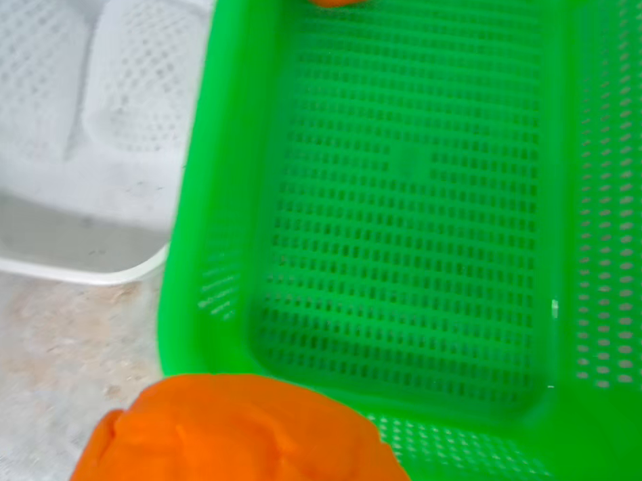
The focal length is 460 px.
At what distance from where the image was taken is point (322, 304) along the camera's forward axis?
30.3cm

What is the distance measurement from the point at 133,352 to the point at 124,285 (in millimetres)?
42

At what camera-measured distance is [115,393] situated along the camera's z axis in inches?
10.78

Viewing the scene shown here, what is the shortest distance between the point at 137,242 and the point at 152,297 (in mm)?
37

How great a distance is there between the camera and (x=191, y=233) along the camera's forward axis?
205 millimetres

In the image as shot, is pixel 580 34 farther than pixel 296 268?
Yes

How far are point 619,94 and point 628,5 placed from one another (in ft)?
0.18

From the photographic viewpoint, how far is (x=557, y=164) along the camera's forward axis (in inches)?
13.70

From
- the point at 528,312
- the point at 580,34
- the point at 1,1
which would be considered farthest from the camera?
the point at 580,34

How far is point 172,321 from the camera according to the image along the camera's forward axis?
0.20 m

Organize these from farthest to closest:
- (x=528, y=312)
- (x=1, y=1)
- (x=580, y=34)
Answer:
(x=580, y=34), (x=528, y=312), (x=1, y=1)

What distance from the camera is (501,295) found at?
1.059 ft

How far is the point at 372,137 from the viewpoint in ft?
1.09

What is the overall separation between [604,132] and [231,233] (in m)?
0.24

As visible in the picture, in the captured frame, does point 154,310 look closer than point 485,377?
Yes

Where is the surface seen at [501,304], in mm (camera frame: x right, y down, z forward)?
(111, 39, 322)

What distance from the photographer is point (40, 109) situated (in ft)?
0.86

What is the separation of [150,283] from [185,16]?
17.2 centimetres

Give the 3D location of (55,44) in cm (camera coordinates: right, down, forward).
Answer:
(-17.1, -11.8, 26.8)

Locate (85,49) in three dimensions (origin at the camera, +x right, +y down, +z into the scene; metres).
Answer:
(-0.160, -0.121, 0.287)

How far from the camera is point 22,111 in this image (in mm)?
255

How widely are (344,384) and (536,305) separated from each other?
0.13 metres

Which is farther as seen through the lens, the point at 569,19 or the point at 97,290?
the point at 569,19
